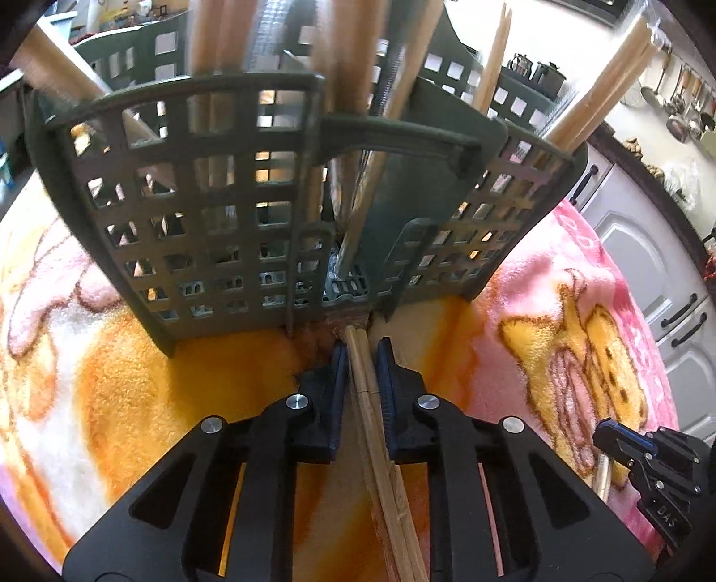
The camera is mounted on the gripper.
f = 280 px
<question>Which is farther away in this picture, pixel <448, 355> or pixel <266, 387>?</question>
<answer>pixel <448, 355></answer>
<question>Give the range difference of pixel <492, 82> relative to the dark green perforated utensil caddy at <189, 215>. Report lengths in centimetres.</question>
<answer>4.6</answer>
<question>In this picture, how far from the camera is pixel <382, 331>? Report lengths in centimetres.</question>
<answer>12.9</answer>
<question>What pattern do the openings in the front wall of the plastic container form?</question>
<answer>The openings form a grid of small, roughly rectangular holes.</answer>
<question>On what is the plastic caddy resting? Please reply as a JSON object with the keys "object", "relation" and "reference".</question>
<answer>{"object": "plastic caddy", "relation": "on", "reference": "blanket"}</answer>
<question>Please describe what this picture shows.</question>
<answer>A gripper with black jaws is positioned at wooden chopsticks in front of a dark green perforated caddy that holds more chopsticks, all on a colorful fuzzy blanket in a kitchen setting.</answer>
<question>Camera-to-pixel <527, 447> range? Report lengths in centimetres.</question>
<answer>5.4</answer>
